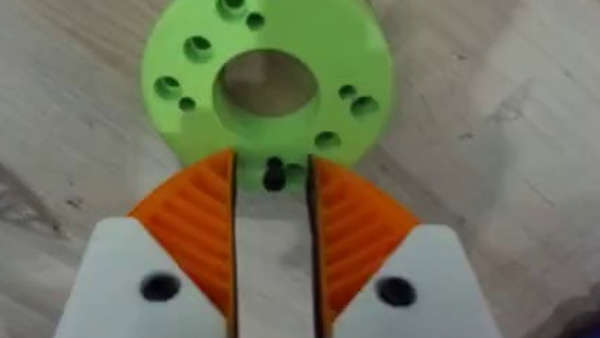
Input: Find the distance between point 252,310 and the camera. Report lengths in millimetres.
Output: 277
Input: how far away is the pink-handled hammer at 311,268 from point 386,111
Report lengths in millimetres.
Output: can't see any pink-handled hammer
Input: At what distance from the camera does point 223,67 appear? Report lengths in millimetres.
Output: 189
